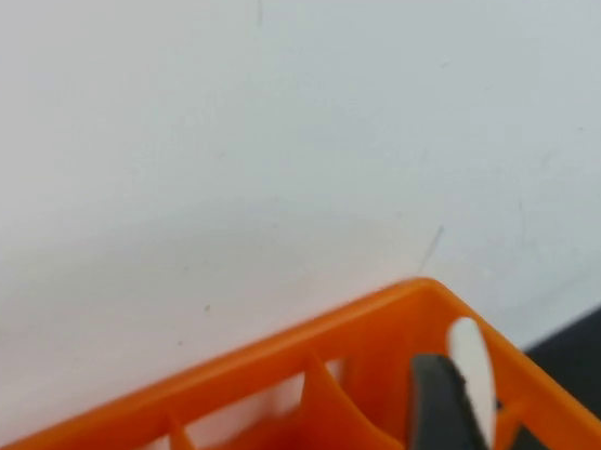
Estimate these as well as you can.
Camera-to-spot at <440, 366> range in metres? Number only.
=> 0.105
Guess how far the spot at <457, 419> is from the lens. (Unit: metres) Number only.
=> 0.087
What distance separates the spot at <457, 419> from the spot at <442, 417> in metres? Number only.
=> 0.002
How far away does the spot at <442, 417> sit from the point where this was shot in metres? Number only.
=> 0.088
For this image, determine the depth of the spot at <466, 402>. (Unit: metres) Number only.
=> 0.093
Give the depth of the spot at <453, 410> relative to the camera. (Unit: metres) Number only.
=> 0.089
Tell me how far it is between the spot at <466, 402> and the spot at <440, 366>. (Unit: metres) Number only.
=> 0.012
